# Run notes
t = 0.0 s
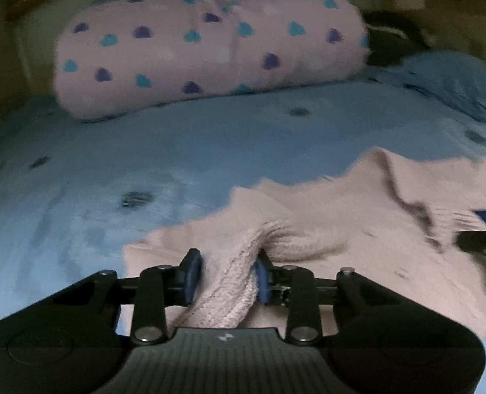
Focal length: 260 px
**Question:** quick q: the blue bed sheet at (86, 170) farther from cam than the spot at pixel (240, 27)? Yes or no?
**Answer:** No.

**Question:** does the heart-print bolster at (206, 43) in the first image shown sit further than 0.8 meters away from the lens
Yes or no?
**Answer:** No.

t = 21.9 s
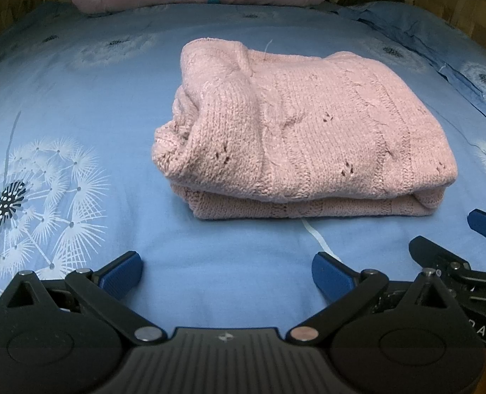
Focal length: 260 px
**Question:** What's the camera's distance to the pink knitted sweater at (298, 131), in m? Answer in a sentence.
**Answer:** It's about 0.159 meters away.

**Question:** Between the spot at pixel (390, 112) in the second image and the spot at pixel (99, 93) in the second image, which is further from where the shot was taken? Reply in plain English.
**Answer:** The spot at pixel (99, 93) in the second image, by depth.

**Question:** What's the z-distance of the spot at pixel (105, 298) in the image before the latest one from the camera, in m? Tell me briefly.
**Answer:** Depth: 0.075 meters.

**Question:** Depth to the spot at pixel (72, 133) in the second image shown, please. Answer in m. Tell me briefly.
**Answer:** Depth: 0.227 meters.

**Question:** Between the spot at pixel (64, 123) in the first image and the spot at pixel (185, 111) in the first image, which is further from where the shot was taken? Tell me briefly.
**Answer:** The spot at pixel (64, 123) in the first image.

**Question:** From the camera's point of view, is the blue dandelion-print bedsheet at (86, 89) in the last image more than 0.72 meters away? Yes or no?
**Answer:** No.

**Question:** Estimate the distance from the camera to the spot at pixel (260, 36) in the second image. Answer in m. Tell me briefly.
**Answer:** Roughly 0.424 meters.

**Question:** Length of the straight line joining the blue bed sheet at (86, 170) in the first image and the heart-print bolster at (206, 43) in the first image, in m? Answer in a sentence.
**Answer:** I'd say 0.382 meters.

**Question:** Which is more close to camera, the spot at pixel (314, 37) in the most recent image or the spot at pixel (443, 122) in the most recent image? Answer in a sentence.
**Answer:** The spot at pixel (443, 122) in the most recent image is in front.

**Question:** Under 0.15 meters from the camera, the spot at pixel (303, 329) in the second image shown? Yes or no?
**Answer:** Yes.

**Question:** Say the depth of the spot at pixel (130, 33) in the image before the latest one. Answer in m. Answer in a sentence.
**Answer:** It's 0.500 meters away.

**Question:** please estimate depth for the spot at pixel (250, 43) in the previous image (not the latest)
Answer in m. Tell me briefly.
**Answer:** Roughly 0.532 meters.

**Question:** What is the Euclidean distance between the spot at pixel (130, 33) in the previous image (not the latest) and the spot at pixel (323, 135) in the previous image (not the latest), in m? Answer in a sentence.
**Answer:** It comes to 0.499 meters.

